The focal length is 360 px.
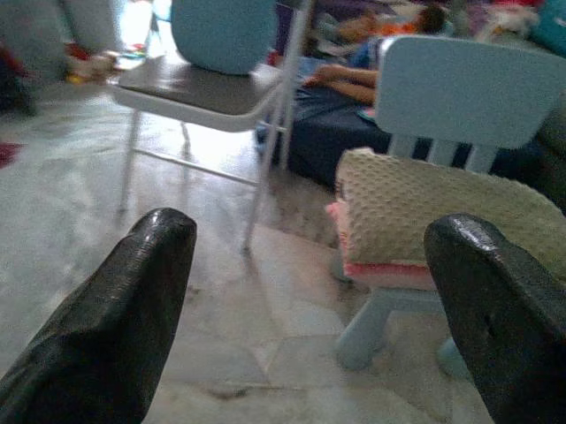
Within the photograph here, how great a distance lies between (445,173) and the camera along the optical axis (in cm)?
73.2

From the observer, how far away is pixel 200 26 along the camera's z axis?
895 millimetres

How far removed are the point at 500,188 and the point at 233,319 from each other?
0.67 meters

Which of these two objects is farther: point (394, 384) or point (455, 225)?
point (394, 384)

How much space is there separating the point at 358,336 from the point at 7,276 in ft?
2.84

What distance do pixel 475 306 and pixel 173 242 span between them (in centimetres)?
6.9

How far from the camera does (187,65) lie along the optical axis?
0.96 meters

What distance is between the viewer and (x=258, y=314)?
92.2 cm

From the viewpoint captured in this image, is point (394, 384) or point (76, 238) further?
point (76, 238)

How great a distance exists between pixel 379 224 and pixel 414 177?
163 millimetres

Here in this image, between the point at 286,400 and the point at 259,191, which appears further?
the point at 259,191

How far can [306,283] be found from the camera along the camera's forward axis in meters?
1.01

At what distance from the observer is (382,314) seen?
707 mm

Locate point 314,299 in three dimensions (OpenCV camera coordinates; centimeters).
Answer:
(7.4, 23.3, 97.2)

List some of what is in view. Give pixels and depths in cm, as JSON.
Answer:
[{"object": "light-blue cushion", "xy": [222, 31], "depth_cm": 89.1}, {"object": "folding chair", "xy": [209, 84], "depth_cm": 89.5}]

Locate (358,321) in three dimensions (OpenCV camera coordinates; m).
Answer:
(0.154, 0.232, 0.772)

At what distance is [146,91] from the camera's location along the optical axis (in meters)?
0.83

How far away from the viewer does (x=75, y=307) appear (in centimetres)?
6.0
